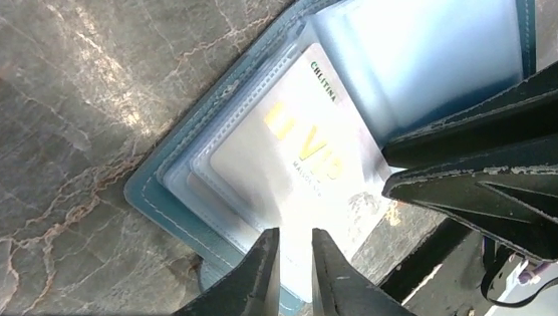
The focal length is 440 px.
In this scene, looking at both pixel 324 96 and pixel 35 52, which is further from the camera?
pixel 324 96

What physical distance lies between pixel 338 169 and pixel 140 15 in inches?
3.49

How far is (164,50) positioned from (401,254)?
178 mm

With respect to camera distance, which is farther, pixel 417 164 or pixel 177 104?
pixel 417 164

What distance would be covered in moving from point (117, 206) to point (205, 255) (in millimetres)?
35

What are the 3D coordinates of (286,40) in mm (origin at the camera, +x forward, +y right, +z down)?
(144, 3, -38)

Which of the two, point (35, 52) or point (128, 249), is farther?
point (128, 249)

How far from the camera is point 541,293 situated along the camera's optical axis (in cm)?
46.0

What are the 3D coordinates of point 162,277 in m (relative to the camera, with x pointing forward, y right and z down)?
(0.148, -0.040, 0.041)

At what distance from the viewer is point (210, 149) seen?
0.134 m

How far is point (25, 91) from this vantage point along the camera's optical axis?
10.8 cm

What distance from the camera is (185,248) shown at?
0.492ft

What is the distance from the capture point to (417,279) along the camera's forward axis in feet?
0.884

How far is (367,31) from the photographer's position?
15.6cm

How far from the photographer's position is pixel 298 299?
18.3 cm

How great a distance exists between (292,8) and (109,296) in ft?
0.361

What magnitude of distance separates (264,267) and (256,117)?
54 mm

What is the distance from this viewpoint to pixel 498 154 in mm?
155

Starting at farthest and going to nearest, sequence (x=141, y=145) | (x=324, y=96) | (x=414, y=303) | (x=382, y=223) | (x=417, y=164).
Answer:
(x=414, y=303) → (x=382, y=223) → (x=417, y=164) → (x=324, y=96) → (x=141, y=145)

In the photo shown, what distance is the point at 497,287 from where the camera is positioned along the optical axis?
34.2cm

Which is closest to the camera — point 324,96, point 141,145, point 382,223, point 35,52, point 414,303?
point 35,52

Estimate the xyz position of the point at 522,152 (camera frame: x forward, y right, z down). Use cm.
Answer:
(15.0, 8.7, -0.2)
